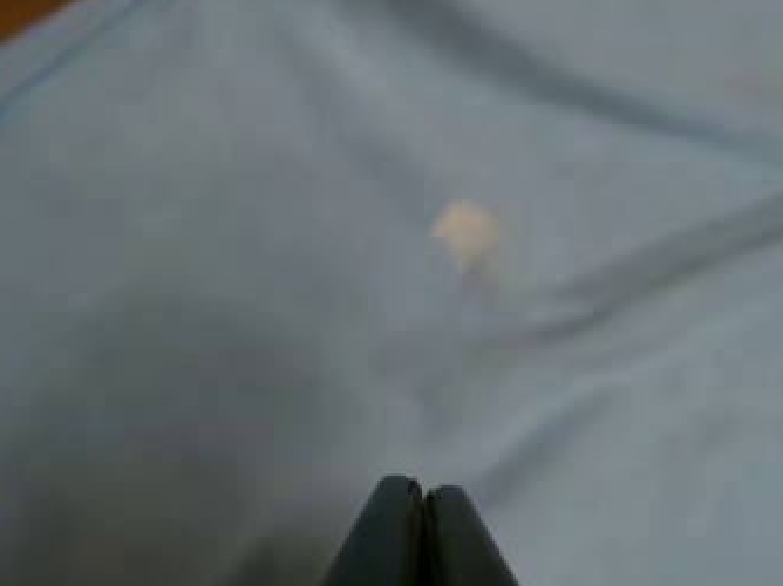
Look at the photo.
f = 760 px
required lateral move for the blue cloth seen at (613, 176): right
sensor-to-blue cloth seen at (613, 176) distance (centimetres): 19.3
